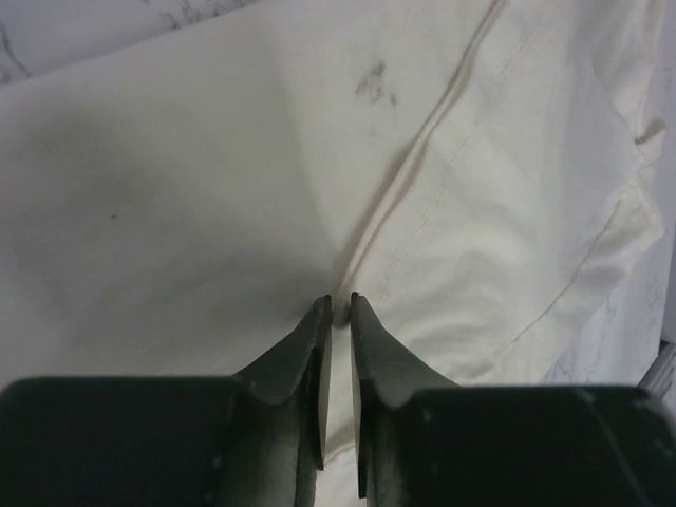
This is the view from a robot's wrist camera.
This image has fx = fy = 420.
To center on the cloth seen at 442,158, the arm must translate right.
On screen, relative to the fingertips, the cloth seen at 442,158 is higher.
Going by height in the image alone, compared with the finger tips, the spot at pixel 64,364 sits lower.
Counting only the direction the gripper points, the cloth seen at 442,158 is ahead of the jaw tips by 6cm.
